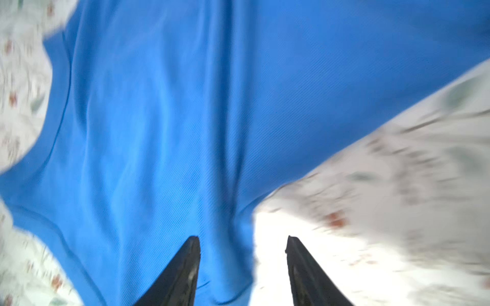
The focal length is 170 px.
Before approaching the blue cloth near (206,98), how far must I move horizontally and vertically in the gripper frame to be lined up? 3.1 cm to the left, 5.6 cm up
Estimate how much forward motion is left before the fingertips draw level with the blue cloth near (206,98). Roughly 9.6 cm
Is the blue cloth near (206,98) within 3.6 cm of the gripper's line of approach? No
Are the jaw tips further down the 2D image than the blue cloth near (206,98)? Yes
